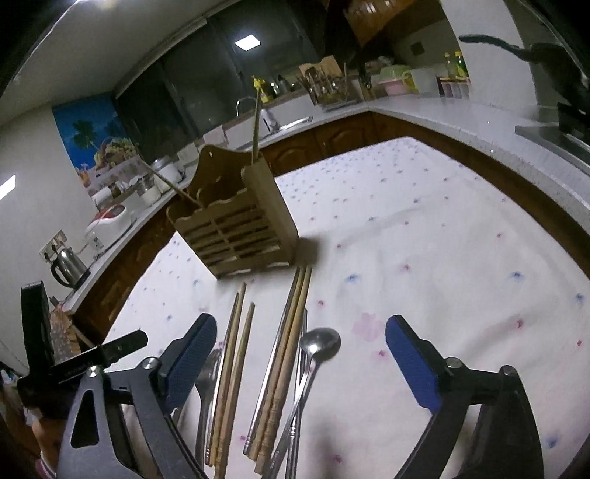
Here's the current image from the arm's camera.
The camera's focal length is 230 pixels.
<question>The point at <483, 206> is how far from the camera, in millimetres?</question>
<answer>approx. 219 mm</answer>
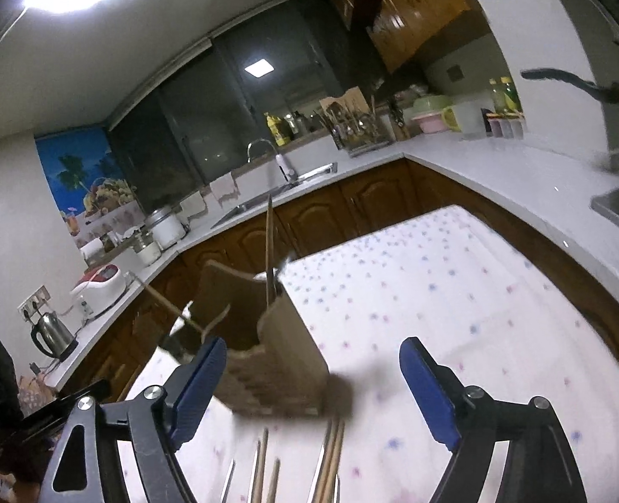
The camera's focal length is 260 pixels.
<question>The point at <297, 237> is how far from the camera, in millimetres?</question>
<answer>approx. 1398 mm</answer>
